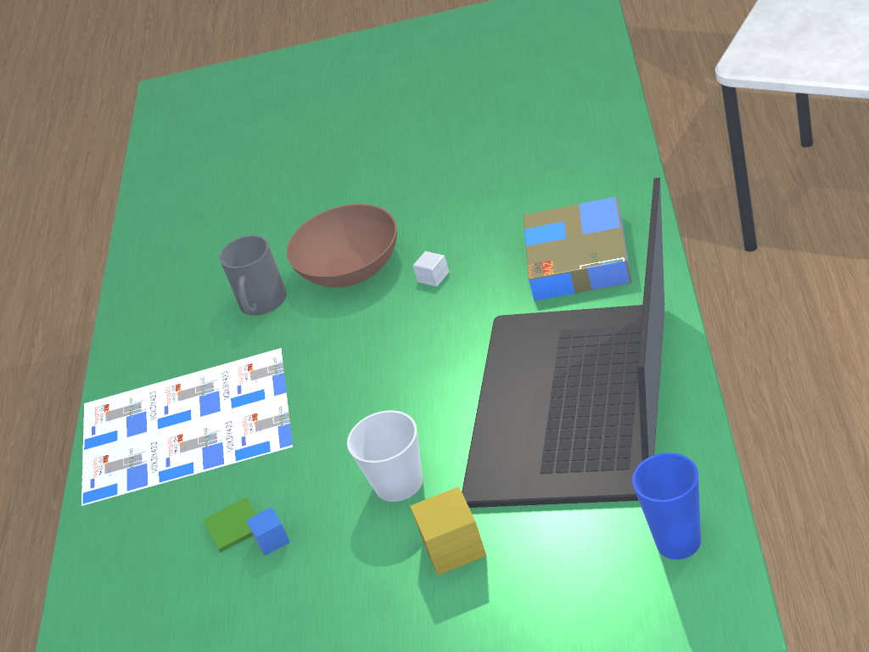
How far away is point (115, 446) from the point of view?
7.457 feet

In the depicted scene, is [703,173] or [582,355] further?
[703,173]

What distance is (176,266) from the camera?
2.559 m

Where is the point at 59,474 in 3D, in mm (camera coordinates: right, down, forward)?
(-806, 319, 3513)

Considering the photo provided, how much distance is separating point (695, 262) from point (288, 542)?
5.633 feet

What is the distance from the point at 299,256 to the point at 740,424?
110.2cm

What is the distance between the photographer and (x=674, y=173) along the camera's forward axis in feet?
12.466

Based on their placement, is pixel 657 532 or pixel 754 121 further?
pixel 754 121

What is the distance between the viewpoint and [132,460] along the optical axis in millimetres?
2242

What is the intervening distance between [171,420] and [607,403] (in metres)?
0.621

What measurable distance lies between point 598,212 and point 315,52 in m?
0.832

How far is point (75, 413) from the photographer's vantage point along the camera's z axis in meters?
3.654

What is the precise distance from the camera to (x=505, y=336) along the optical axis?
2.236m

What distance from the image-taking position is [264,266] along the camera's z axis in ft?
7.793

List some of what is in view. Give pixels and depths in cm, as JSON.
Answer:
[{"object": "laptop", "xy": [570, 399], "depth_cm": 211.3}, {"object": "box", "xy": [576, 249], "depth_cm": 229.4}]

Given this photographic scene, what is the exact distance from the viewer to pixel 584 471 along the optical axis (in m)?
2.013

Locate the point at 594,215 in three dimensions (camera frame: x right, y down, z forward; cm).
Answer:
(23.0, -15.9, 234.3)

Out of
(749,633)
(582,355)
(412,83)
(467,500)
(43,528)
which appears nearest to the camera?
(749,633)
